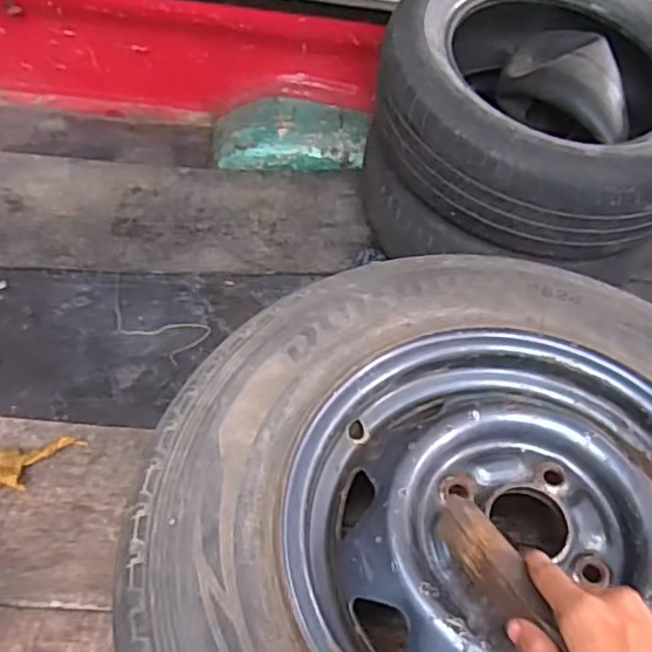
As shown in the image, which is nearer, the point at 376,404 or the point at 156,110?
the point at 376,404

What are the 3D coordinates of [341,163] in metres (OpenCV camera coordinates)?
(0.039, -0.329, 1.373)

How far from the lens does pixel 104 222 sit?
1.287 metres

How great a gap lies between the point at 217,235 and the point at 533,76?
2.073ft

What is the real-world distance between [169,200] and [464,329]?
0.894 m

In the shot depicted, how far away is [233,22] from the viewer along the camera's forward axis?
4.604ft

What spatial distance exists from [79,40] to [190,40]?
0.215 m

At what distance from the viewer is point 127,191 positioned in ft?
4.365

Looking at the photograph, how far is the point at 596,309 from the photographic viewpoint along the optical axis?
0.574m

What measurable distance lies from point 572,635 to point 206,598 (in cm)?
21.5

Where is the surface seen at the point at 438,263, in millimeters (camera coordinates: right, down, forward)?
(106, -56, 604)

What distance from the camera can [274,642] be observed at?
39.3 centimetres

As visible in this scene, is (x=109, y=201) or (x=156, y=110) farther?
(x=156, y=110)

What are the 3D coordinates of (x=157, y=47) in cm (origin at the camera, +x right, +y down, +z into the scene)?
(-33.7, -57.3, 146.5)

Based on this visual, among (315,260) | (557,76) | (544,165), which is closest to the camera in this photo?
(544,165)

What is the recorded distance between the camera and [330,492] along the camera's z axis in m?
0.502

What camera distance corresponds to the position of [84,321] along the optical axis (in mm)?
1164

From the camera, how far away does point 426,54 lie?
96.7 cm

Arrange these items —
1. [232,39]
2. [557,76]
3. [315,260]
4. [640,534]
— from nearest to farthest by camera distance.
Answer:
1. [640,534]
2. [557,76]
3. [315,260]
4. [232,39]

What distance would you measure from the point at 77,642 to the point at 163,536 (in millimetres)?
180

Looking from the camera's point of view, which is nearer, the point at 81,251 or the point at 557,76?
the point at 557,76

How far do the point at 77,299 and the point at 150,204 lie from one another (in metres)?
0.243

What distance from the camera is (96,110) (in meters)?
1.536
